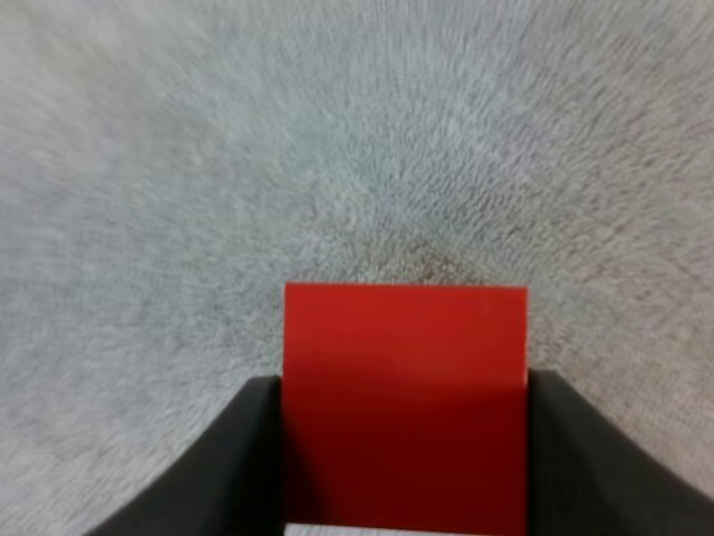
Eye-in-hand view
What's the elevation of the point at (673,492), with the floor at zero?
0.138 m.
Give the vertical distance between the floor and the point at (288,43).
0.000 m.
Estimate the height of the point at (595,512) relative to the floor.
0.136 m.
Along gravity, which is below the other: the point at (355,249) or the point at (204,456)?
The point at (355,249).
